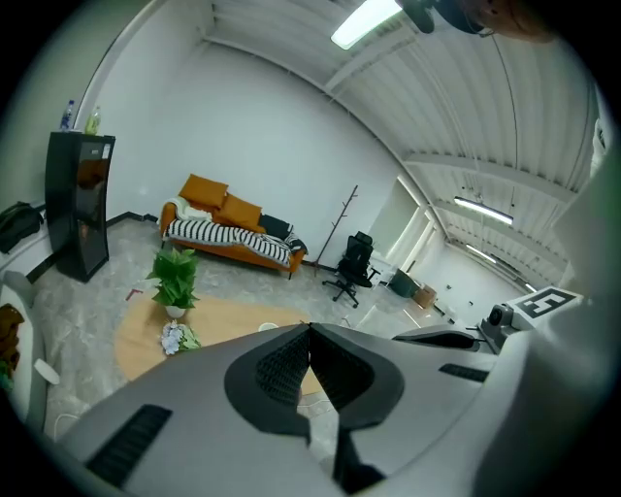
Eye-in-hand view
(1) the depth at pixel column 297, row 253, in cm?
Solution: 187.2 centimetres.
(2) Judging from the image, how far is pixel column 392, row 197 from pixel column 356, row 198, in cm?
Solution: 107.5 centimetres.
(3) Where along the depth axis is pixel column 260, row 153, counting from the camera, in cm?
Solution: 171.7 centimetres.
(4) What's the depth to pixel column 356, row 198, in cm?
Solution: 251.0 centimetres.
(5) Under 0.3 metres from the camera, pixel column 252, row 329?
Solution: No.
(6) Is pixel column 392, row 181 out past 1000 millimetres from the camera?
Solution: Yes.
